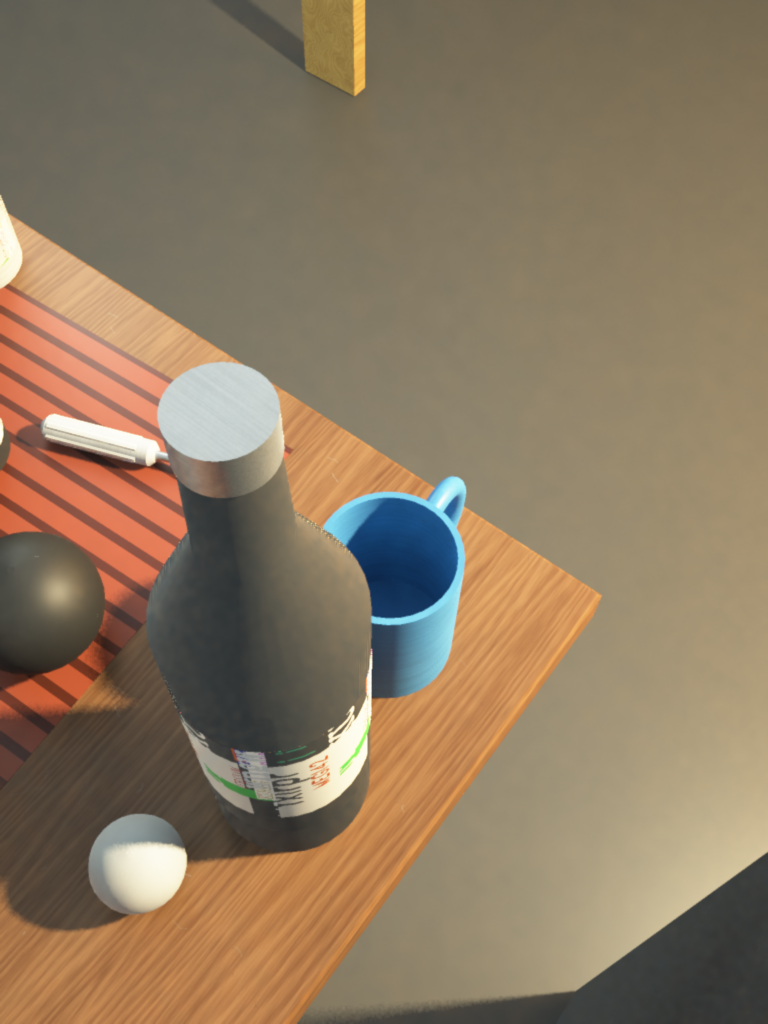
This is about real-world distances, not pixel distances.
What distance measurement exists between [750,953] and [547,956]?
0.864m

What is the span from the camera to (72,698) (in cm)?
54.2

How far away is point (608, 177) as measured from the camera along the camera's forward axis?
2.071 metres

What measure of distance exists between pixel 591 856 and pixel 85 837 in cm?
105.1

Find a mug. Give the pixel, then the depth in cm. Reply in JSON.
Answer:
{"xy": [407, 579], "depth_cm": 56.8}

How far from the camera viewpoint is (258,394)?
26.8cm

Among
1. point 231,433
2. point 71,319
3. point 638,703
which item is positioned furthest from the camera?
point 638,703

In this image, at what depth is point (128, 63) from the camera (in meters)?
2.221

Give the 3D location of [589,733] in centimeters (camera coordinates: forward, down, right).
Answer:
(151.0, 31.1, 28.8)

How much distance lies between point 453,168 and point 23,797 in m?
1.781

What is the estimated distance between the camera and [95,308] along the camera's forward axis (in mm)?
671

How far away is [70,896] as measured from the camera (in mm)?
494

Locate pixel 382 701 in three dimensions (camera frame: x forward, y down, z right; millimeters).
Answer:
(544, 96, -1)

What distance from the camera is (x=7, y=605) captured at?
49.4 centimetres

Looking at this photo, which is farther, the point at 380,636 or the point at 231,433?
the point at 380,636

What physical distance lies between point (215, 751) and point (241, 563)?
0.378ft

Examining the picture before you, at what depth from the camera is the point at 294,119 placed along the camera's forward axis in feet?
7.028

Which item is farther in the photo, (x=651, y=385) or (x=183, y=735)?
(x=651, y=385)
